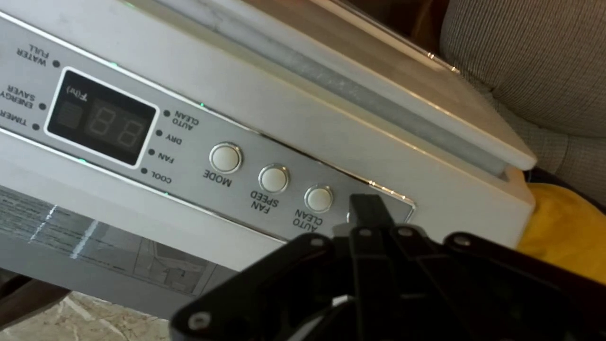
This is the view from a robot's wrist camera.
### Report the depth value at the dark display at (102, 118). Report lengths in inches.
6.2 in

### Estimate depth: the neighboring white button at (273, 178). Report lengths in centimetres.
17.3 cm

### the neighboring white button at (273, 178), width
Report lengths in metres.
0.015 m

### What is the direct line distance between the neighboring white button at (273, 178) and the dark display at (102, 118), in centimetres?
8.3 cm

